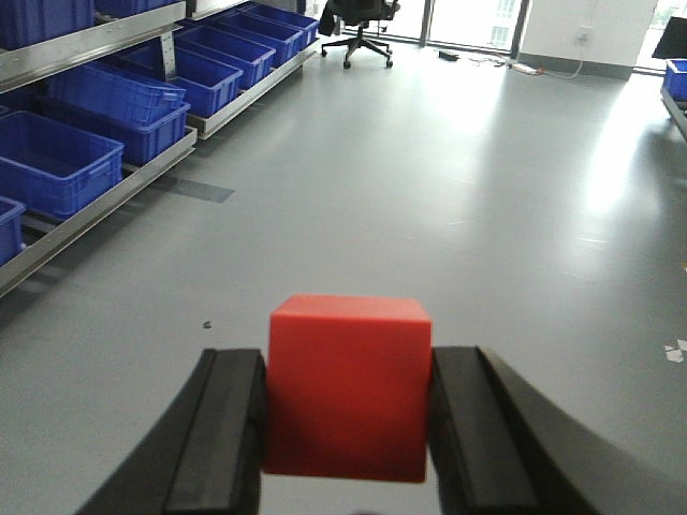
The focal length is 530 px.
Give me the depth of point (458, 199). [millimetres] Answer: About 2403 mm.
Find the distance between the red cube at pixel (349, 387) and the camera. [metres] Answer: Estimated at 0.108 m.
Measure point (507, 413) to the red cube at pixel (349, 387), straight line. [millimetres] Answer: Straight line: 31 mm.
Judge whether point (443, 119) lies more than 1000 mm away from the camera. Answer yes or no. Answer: Yes
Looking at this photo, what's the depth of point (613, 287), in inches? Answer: About 75.0 in.
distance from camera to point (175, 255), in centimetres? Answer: Looks like 193.1 cm.
